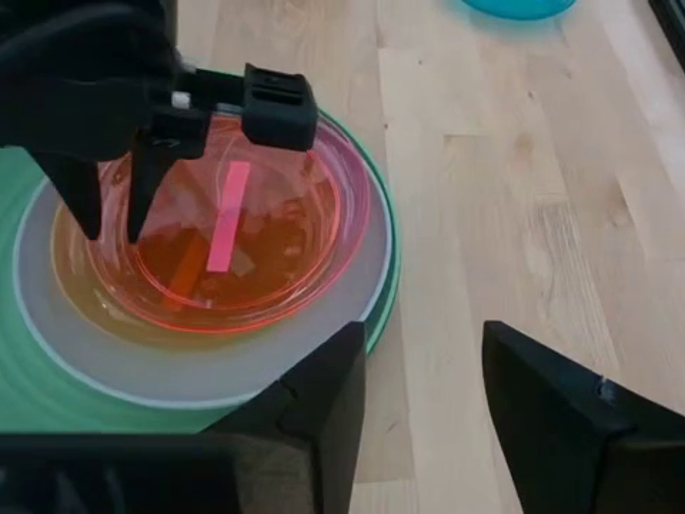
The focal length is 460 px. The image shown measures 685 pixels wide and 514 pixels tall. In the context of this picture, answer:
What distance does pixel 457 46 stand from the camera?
1.365ft

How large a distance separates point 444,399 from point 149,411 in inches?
6.38

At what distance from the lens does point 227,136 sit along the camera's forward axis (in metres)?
0.300

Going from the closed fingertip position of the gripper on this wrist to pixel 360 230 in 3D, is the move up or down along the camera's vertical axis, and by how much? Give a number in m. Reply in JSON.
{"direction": "up", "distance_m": 0.034}

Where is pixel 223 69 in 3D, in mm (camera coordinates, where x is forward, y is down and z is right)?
(383, -152, -96)

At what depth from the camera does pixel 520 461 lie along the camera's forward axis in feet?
0.267

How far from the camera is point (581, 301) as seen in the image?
30.3cm

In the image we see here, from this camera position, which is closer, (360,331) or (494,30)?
(360,331)

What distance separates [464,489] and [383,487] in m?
0.045

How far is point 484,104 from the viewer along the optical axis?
384mm

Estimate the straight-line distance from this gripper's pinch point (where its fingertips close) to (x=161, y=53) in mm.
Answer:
143

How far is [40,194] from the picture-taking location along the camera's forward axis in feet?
0.869

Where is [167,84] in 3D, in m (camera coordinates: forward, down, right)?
(0.197, -0.072, -0.072)

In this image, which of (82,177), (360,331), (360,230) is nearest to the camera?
(360,331)

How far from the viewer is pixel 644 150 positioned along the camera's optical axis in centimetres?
37.1

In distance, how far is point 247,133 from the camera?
0.692ft

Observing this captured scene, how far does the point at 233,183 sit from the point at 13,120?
0.148 m

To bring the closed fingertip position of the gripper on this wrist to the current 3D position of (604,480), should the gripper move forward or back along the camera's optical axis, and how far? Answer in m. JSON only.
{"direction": "back", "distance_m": 0.052}

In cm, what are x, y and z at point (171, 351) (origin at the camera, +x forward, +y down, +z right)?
(24.5, 4.9, -8.7)

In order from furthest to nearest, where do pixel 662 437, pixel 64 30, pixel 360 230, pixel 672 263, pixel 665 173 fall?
pixel 665 173
pixel 672 263
pixel 360 230
pixel 64 30
pixel 662 437

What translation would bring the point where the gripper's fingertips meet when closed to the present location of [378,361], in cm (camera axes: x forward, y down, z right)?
(17.0, 4.4, 0.4)

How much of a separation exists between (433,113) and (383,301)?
197 mm

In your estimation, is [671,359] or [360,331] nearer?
[360,331]

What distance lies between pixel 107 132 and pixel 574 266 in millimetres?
294

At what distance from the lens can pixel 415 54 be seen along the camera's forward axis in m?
0.407

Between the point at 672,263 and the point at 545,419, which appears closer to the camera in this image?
the point at 545,419
